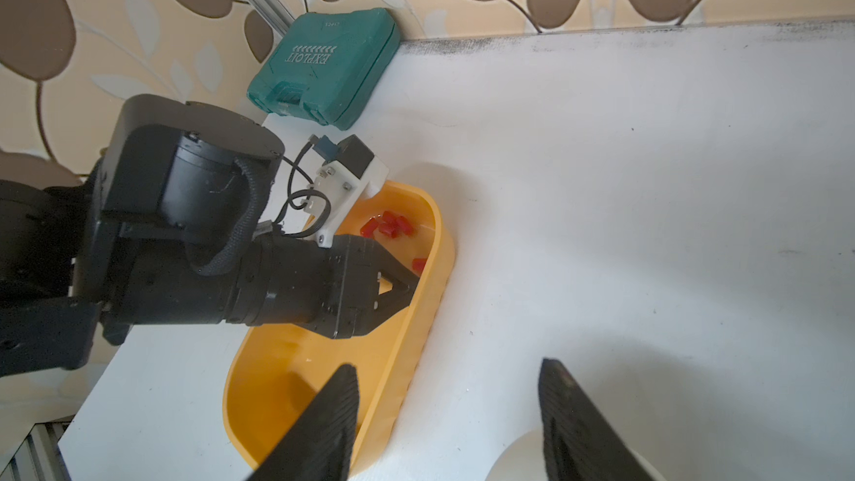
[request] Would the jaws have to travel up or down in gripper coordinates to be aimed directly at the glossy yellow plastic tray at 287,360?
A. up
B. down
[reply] B
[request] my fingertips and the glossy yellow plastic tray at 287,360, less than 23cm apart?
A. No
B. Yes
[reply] A
